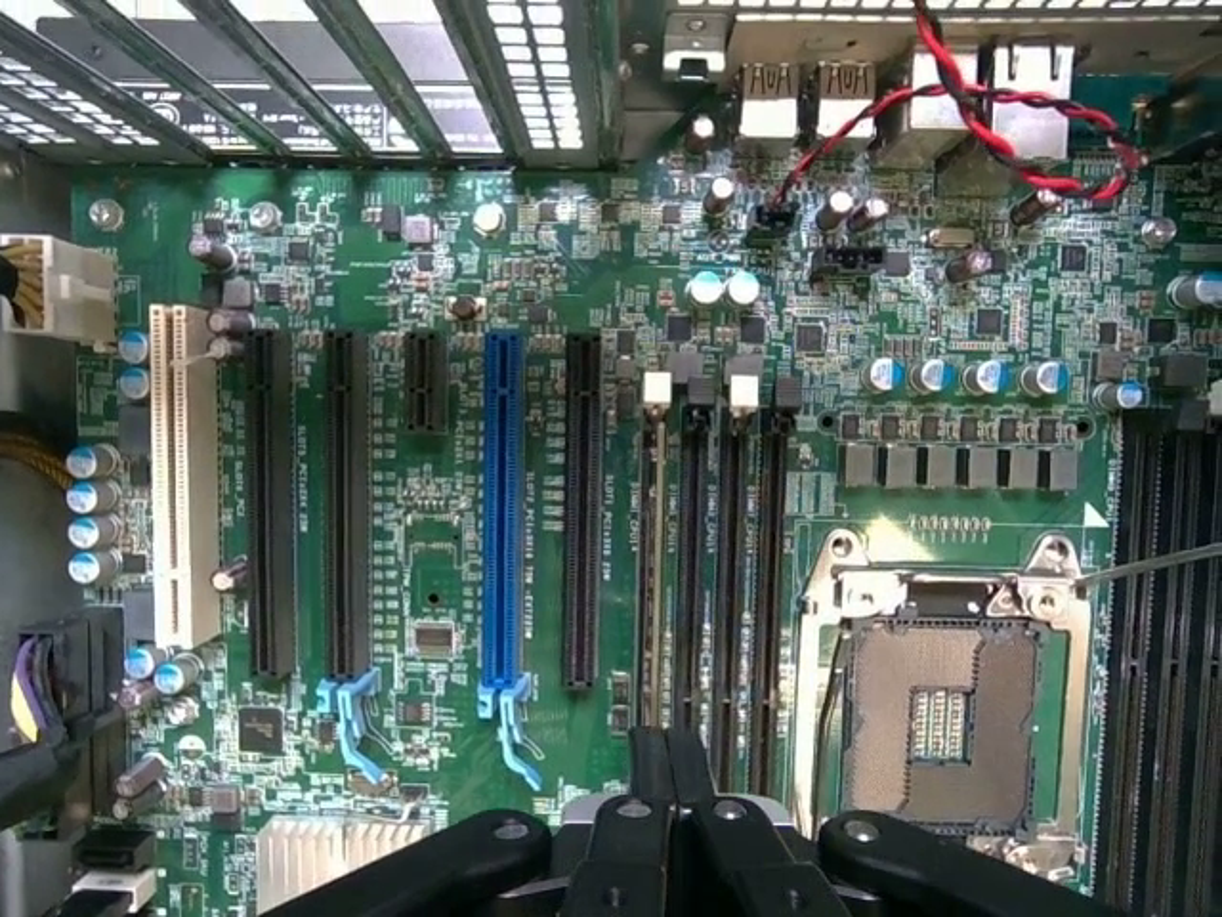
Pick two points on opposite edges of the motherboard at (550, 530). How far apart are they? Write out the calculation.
Real size ≈ 27.0 cm
Edges: (82, 545), (1116, 512)
Apparent size = √((1116 − 82)² + (545 − 512)²) = 1035 px
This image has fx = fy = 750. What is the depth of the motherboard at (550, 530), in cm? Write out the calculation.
Distance = focal length × real size ÷ apparent size = 750 × 27.0 ÷ 1035 = 19.6 cm
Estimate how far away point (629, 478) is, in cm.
19.8
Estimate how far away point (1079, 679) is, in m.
0.198
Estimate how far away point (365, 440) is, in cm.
19.7
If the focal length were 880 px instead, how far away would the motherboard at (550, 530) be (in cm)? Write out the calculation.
Distance = focal length × real size ÷ apparent size = 880 × 27.0 ÷ 1035 = 23.0 cm
